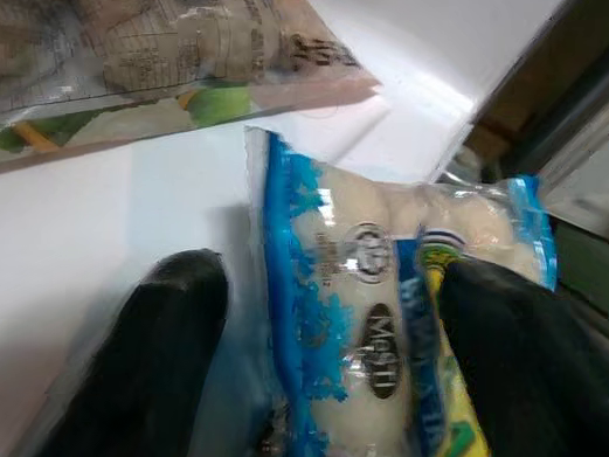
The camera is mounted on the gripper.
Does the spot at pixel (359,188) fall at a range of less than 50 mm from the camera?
No.
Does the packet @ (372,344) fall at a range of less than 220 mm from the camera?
Yes.
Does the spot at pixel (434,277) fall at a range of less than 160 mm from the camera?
Yes.
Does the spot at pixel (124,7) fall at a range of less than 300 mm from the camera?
Yes.
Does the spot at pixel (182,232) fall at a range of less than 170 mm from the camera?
Yes.
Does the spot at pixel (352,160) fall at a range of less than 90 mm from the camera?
No.
